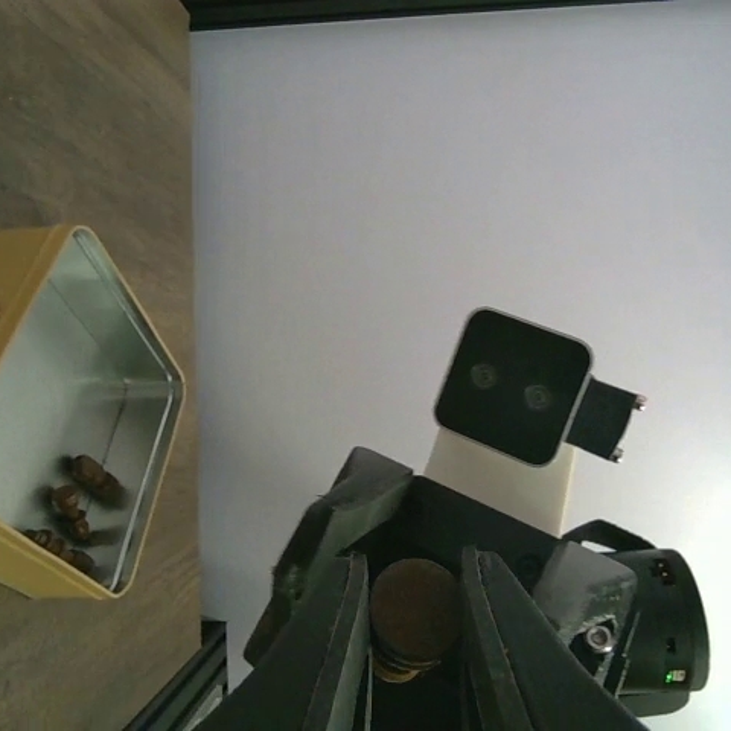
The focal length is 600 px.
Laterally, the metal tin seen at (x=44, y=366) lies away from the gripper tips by twenty-five centimetres left.
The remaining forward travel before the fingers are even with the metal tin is thirty centimetres.
